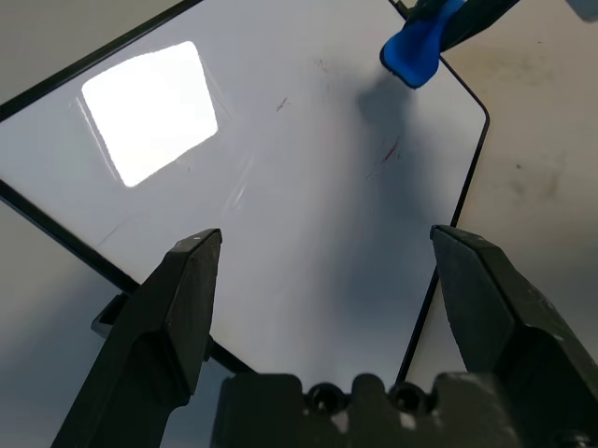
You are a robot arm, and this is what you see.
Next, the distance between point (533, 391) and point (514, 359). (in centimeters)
0.7 cm.
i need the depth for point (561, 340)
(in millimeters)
74 mm.
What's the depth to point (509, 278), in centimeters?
9.0 cm.
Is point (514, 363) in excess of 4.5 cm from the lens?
Yes.
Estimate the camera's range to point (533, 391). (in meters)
0.077 m.
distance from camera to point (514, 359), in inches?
3.2 in.
